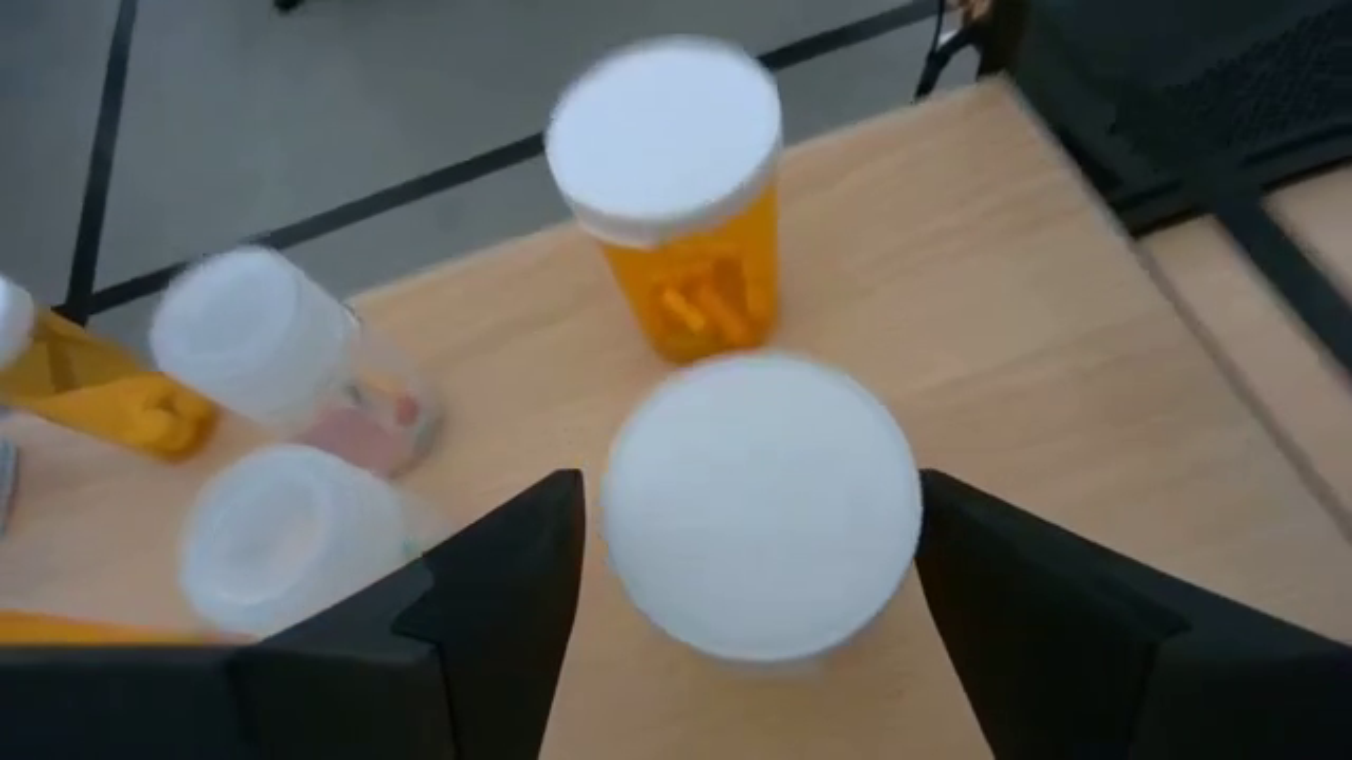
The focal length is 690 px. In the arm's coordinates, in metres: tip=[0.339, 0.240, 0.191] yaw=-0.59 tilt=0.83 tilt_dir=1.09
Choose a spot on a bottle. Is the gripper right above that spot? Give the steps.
Bottle: at (77, 381)
Where the gripper would land: (744, 506)
Error right in the picture ≈ -0.157 m
Error up in the picture ≈ 0.042 m
Picture right, in the arm's axes = (cos(yaw), sin(yaw)) = (cos(-0.59), sin(-0.59)) = (0.831, -0.556)
Picture up, in the arm's axes = (-sin(yaw), cos(yaw)) = (0.556, 0.831)
Move = error right * picture right + error up * picture up = -0.157 * (0.831, -0.556) + 0.042 * (0.556, 0.831) = (-0.107, 0.122) m
Goal = tip + move = (0.339, 0.240) + (-0.107, 0.122) = (0.232, 0.362) m
Distance to move = sqrt((-0.107)^2 + 0.122^2) = 0.162 m
Lined up (within 0.02 m)? 0.162 >= 0.02, so no
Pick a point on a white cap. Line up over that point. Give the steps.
White cap: at (664, 125)
Where the gripper would land: (744, 506)
Error right in the picture ≈ -0.010 m
Error up in the picture ≈ 0.064 m
Picture right, in the arm's axes = (cos(yaw), sin(yaw)) = (cos(-0.59), sin(-0.59)) = (0.831, -0.556)
Picture up, in the arm's axes = (-sin(yaw), cos(yaw)) = (0.556, 0.831)
Move = error right * picture right + error up * picture up = -0.010 * (0.831, -0.556) + 0.064 * (0.556, 0.831) = (0.027, 0.059) m
Goal = tip + move = (0.339, 0.240) + (0.027, 0.059) = (0.366, 0.299) m
Distance to move = sqrt(0.027^2 + 0.059^2) = 0.065 m
Lined up before moving (within 0.02 m)? 0.065 >= 0.02, so no
